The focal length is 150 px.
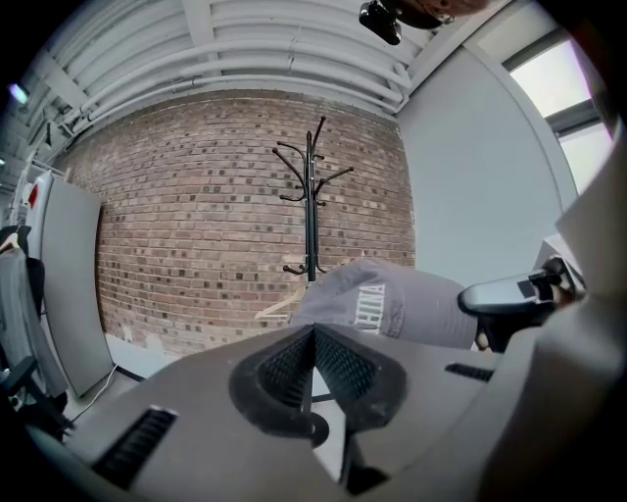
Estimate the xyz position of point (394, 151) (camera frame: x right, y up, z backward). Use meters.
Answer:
(0.786, 0.963, -1.177)

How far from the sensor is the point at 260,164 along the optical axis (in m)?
0.899

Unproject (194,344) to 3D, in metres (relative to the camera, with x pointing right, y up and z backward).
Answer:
(-0.804, -0.639, -0.740)

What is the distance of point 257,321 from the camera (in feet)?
2.799

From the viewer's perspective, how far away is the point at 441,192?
0.937 m

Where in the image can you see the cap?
(387, 309)

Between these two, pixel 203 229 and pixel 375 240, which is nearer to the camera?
pixel 203 229

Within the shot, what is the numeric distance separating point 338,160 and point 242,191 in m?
0.742

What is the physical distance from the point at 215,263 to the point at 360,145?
143.1cm

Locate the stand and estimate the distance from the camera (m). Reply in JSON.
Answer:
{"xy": [312, 197], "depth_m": 0.659}

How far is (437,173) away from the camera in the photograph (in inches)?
37.24

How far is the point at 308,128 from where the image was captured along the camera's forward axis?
39.02 inches

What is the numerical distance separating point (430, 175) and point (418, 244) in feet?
2.024

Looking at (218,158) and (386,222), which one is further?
(386,222)

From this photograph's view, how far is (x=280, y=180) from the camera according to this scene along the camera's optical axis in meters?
0.927

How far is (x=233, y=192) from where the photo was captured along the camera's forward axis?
85.5 cm

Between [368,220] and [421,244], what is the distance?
0.553 metres

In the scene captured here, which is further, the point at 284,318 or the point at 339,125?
the point at 339,125

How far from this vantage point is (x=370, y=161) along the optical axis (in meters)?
1.100
